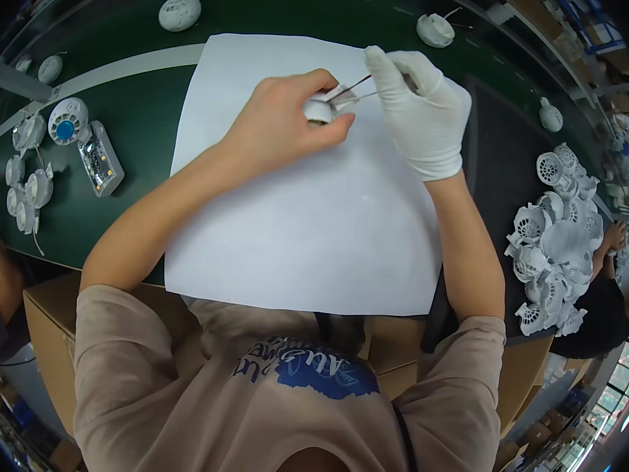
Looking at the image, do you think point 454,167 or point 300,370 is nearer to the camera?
point 454,167

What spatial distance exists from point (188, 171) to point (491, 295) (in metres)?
0.354

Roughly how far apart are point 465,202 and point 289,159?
17.3 cm

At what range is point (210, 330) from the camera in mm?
431

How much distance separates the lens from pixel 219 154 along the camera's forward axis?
0.190 meters

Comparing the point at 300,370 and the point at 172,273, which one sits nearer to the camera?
the point at 300,370

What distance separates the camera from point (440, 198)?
0.212 m

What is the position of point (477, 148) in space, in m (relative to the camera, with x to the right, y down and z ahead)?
(0.229, -0.124, 0.269)

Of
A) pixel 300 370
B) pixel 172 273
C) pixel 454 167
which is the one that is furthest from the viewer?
pixel 172 273

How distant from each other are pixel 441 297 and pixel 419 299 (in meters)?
0.034

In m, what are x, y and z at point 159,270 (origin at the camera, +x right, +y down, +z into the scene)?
(-0.208, 0.046, 0.276)

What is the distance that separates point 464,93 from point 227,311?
1.614 feet

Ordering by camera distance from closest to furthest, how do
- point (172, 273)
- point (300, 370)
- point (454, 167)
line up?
point (454, 167)
point (300, 370)
point (172, 273)

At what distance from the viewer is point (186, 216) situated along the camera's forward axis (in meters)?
0.202

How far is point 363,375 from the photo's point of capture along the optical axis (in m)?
0.248

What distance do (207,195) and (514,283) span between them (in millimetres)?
486

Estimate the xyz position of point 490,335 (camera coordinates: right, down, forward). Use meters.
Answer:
(0.205, 0.114, 0.209)

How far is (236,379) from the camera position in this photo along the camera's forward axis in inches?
8.80

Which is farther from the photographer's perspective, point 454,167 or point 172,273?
point 172,273

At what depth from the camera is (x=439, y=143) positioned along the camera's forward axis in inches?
6.65

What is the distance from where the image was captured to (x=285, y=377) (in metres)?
0.216

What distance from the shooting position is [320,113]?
195 mm

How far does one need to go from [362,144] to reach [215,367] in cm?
31.5
